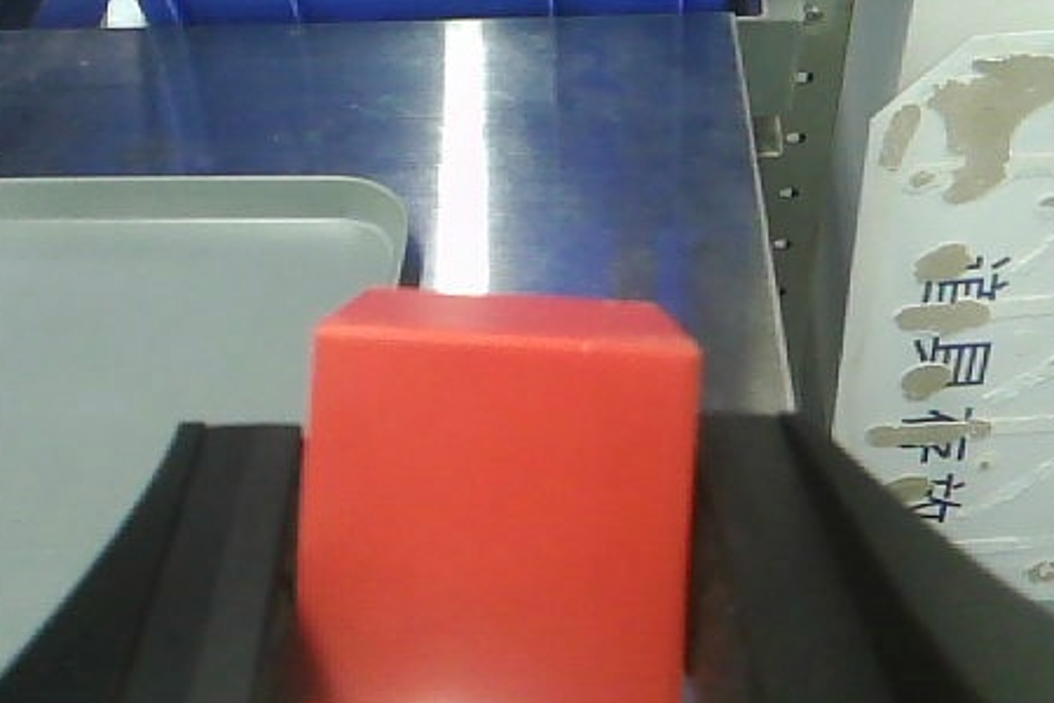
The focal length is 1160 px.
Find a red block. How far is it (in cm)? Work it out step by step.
Pixel: (497, 467)
Edges: (304, 497), (690, 520)
Size in the image = √((690 - 304)² + (520 - 497)²) = 387 px
True size ≈ 3.3 cm
Distance from the camera = focal length × true size / size in the image = 1160 × 3.3 / 387 = 9.9 cm
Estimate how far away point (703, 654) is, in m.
0.099
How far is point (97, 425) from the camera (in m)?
0.401
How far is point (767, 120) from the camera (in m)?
0.694
